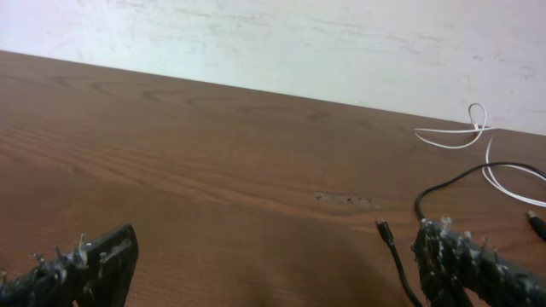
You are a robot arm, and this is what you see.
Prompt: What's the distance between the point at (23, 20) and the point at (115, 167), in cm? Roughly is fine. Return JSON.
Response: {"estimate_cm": 54}

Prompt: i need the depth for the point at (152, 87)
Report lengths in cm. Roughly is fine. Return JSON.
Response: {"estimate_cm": 57}

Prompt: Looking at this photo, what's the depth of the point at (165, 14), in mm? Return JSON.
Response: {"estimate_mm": 559}

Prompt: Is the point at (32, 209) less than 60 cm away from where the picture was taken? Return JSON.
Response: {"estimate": true}

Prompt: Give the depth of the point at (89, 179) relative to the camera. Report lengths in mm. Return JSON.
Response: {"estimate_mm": 336}

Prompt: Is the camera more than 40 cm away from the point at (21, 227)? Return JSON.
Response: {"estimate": false}

